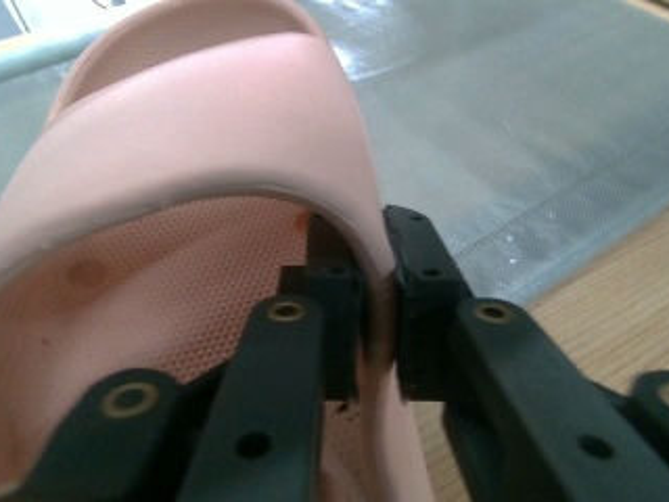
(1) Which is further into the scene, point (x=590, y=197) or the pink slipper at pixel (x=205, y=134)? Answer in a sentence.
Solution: Point (x=590, y=197) is the more distant one.
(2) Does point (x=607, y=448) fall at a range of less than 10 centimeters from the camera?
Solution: Yes.
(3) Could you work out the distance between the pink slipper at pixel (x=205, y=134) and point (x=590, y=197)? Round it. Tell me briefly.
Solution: approx 16 centimeters
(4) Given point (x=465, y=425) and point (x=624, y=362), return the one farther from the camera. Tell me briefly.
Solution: Probably point (x=624, y=362).
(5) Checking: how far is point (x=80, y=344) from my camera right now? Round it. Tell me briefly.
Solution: Close to 13 centimeters.
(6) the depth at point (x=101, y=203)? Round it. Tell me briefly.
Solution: Around 8 centimeters.
